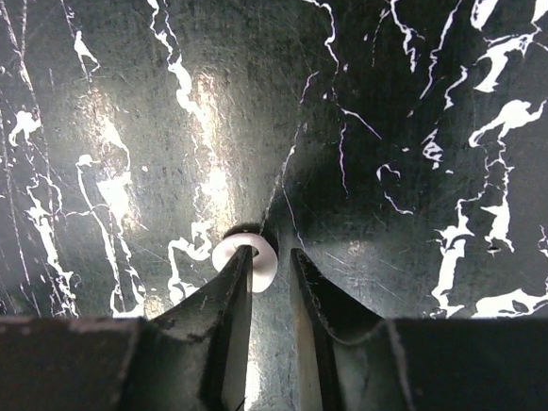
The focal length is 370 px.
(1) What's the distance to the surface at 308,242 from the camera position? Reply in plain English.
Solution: The depth of the surface at 308,242 is 15.6cm.
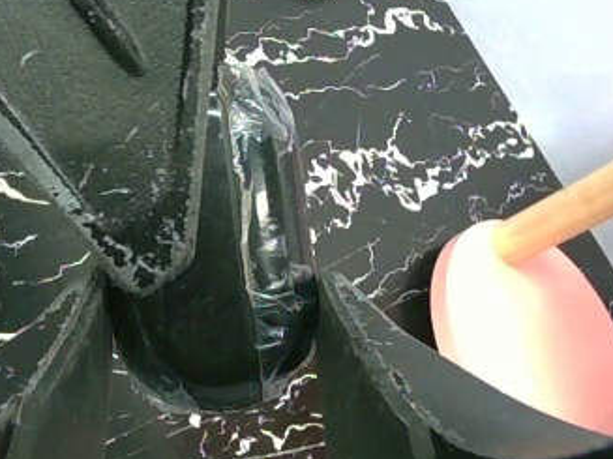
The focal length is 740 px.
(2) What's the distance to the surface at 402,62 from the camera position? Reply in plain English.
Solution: The depth of the surface at 402,62 is 61.8cm.
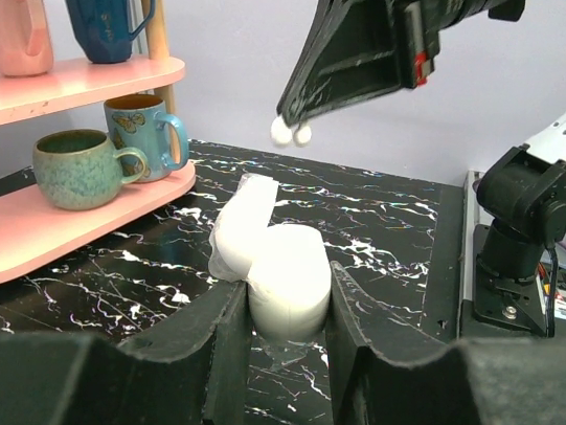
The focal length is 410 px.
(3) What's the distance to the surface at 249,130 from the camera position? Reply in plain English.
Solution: The depth of the surface at 249,130 is 88.1cm.
